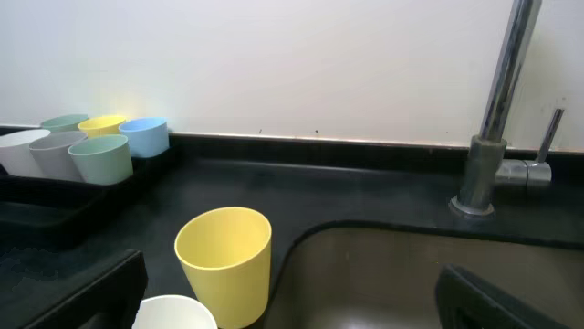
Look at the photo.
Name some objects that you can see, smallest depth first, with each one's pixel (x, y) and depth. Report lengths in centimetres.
- yellow cup: [224, 253], 28.0 cm
- metal faucet: [485, 165], 36.3 cm
- sink basin: [345, 278], 38.7 cm
- light green cup: [105, 160], 41.5 cm
- black tray: [48, 214], 43.4 cm
- gray cup: [50, 153], 44.3 cm
- white cup: [15, 157], 45.3 cm
- blue cup: [147, 137], 48.8 cm
- yellow cup: [97, 126], 54.4 cm
- light green cup: [65, 122], 55.5 cm

